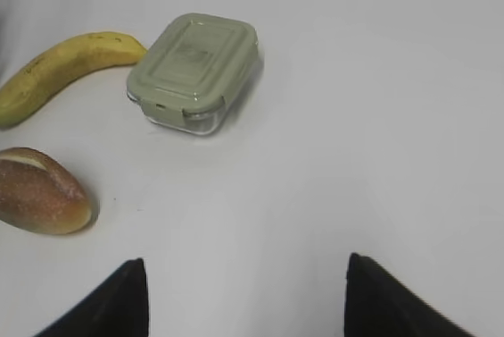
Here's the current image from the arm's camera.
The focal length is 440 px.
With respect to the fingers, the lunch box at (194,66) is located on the left.
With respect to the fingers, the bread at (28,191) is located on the left.
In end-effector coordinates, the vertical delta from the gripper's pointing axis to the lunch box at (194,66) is 0.012 meters up.
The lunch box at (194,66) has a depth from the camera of 0.436 meters.
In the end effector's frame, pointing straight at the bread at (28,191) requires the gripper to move down.
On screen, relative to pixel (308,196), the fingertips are lower.
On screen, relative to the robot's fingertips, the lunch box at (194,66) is higher.
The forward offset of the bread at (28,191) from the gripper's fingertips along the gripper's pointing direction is 0.240 meters.
